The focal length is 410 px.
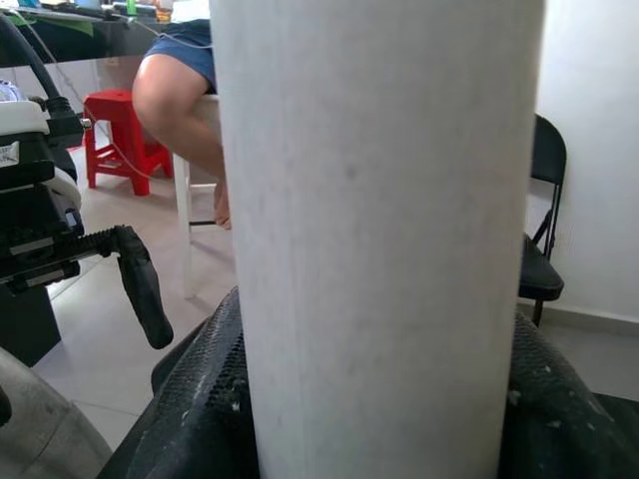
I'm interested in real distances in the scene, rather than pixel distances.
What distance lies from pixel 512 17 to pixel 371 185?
0.082ft

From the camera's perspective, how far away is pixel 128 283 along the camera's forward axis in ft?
0.72

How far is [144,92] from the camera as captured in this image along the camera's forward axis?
3.071 ft

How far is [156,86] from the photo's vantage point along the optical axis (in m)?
0.94

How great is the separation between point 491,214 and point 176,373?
0.175ft

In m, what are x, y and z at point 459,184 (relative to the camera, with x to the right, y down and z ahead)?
(0.018, -0.006, 0.051)

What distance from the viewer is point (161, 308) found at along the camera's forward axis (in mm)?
220

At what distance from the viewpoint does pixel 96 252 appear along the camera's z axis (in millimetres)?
224

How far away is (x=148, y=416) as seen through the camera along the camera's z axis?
0.198 ft

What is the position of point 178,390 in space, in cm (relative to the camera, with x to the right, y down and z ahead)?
(-2.1, 2.4, 6.1)

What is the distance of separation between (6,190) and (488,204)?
0.22 meters

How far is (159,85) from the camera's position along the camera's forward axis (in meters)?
0.94

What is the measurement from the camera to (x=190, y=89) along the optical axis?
0.96m

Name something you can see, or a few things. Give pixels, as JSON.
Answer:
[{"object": "red stool", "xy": [120, 135]}]
